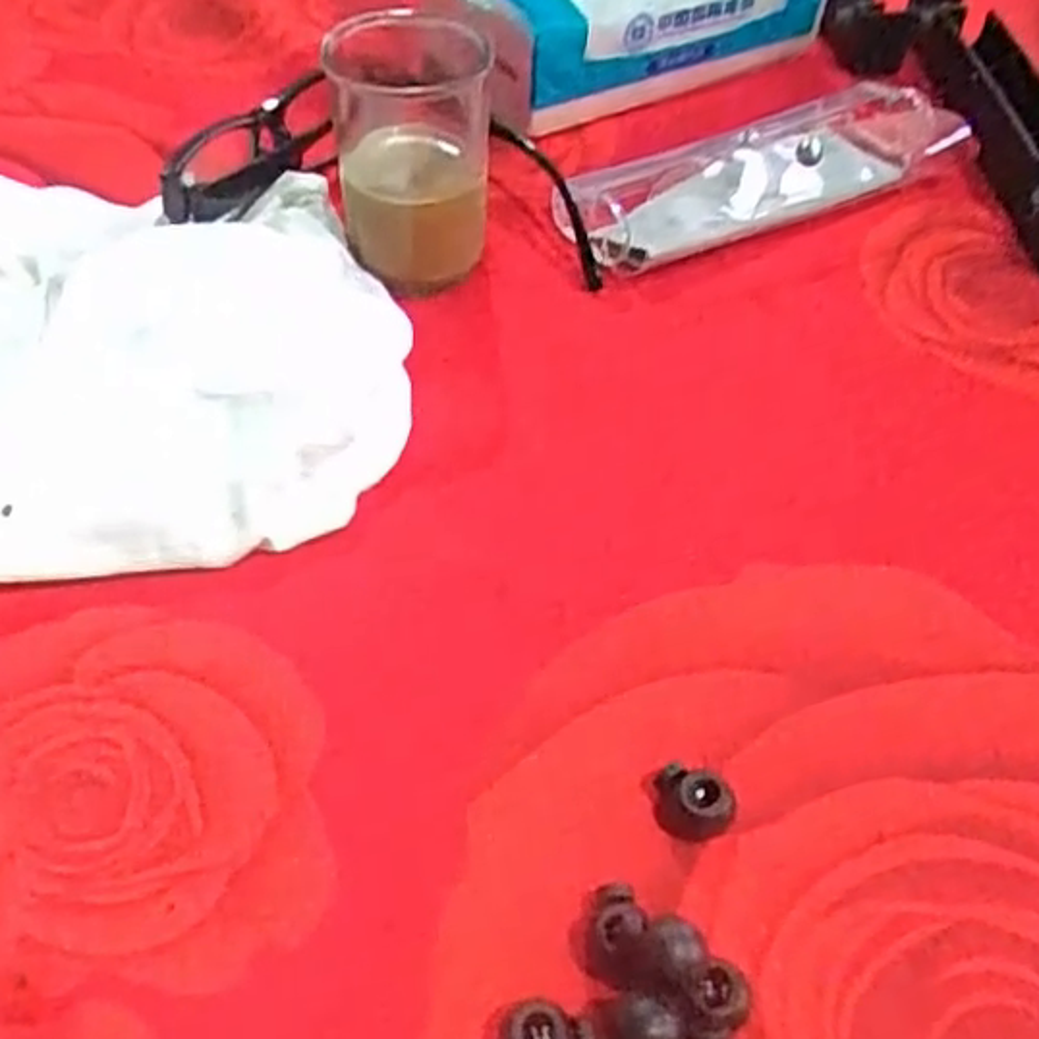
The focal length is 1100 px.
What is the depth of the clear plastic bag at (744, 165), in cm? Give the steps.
Endpoints: (586, 232), (951, 111)
Real size ≈ 14.8 cm
Size in the image = √((951 − 586)² + (232 − 111)²) = 385 px
Distance from the camera = focal length × real size / size in the image = 1100 × 14.8 / 385 = 42.3 cm
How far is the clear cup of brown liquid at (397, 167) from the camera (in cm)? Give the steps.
Endpoints: (406, 9), (406, 293)
Real size ≈ 9.7 cm
Size in the image = 293 − 9 = 284 px
Distance from the camera = focal length × real size / size in the image = 1100 × 9.7 / 284 = 37.6 cm
